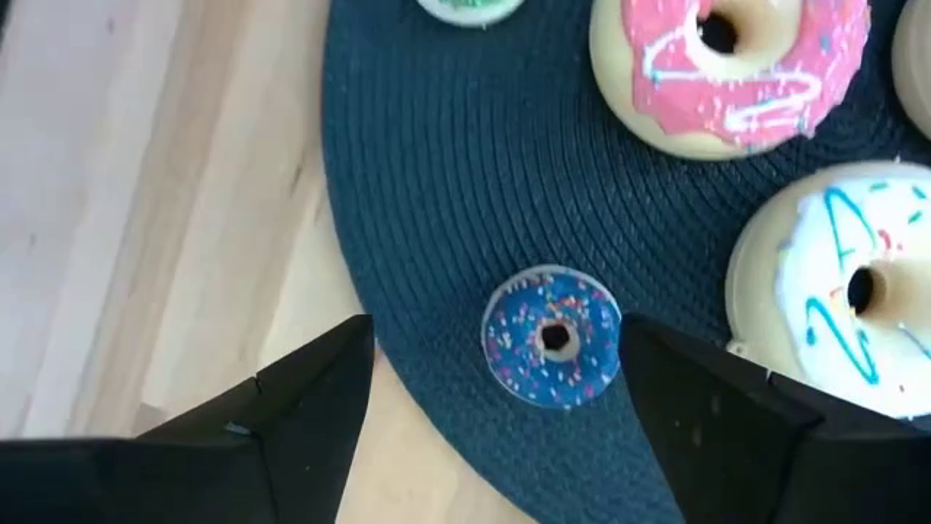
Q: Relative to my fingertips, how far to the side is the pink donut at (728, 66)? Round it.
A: From here, 7 centimetres right.
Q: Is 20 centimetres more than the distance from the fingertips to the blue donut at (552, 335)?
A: Yes
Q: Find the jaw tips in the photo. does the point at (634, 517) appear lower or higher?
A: In the photo, the point at (634, 517) appears lower than the jaw tips.
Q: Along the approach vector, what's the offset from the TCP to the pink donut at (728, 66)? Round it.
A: Approx. 6 centimetres.
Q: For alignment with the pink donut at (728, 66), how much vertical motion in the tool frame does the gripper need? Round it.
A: Go 6 centimetres up.
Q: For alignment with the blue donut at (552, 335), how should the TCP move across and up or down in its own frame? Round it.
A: It's 2 centimetres right and 3 centimetres down.
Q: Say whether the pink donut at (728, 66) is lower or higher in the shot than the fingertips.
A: The pink donut at (728, 66) is higher in the shot.
